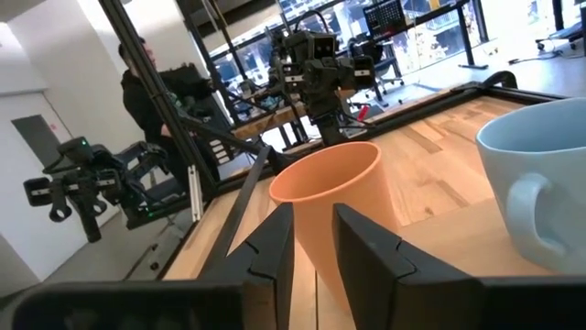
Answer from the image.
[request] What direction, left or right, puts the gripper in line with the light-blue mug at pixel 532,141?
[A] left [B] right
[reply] B
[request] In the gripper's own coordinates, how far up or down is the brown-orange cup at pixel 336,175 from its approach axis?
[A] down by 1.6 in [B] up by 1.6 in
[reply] A
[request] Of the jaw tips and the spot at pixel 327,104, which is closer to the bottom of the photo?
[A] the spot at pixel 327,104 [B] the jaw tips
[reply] B
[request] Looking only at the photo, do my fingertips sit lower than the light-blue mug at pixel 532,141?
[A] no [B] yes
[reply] B
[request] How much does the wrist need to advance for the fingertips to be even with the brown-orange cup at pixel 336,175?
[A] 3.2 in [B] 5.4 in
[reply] B
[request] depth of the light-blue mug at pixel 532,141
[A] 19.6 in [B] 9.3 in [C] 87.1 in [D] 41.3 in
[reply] B
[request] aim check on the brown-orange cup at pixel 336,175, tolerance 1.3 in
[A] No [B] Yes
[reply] A
